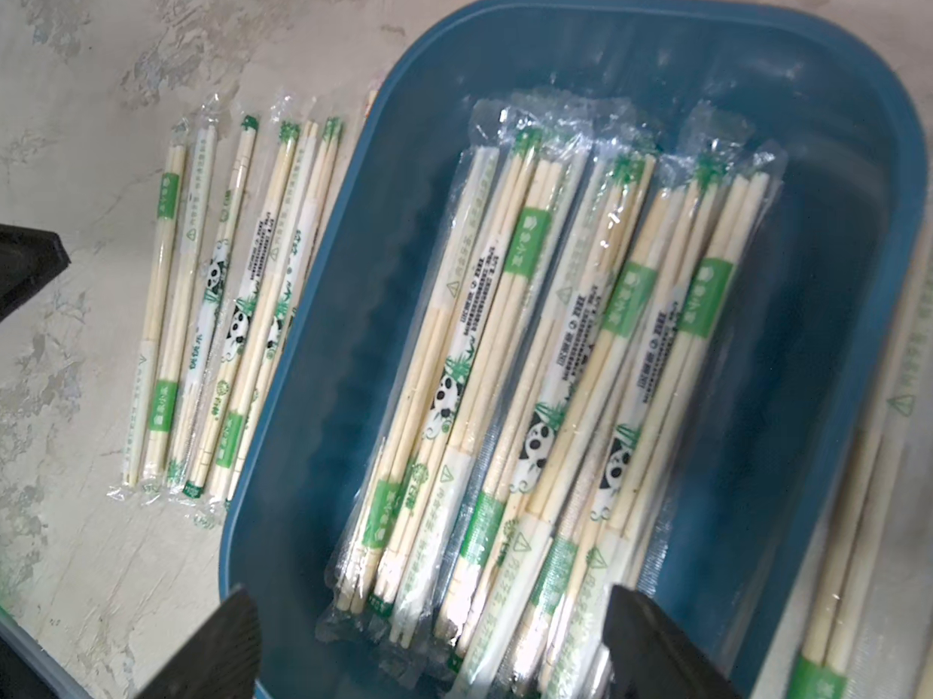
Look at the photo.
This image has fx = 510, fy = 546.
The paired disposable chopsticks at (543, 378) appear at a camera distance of 20.7 centimetres.
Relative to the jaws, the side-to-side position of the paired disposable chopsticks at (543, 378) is 4.3 centimetres to the right.
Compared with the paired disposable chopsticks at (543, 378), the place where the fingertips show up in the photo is lower.
